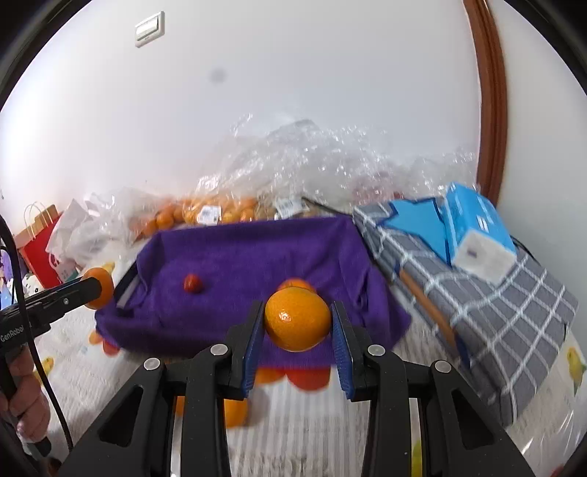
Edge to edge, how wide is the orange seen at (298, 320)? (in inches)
1.2 in
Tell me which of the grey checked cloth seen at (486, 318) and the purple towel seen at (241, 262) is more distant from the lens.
The purple towel
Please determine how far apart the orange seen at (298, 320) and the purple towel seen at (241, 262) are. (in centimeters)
22.7 cm
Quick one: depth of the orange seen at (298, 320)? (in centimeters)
9.9 cm
